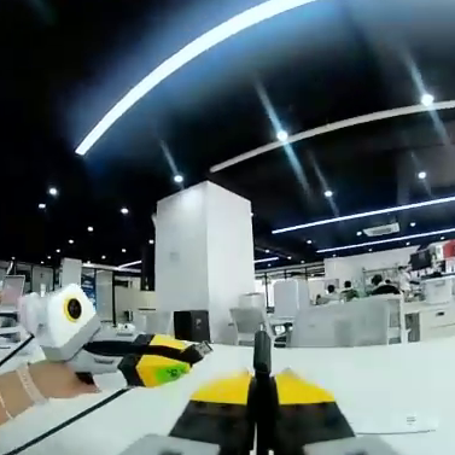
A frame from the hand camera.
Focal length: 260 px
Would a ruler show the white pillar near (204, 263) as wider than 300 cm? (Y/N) N
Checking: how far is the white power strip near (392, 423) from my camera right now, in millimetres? 275 mm
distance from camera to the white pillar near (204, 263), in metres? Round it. 3.01 m
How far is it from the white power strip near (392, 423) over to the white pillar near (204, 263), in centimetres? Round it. 287 cm
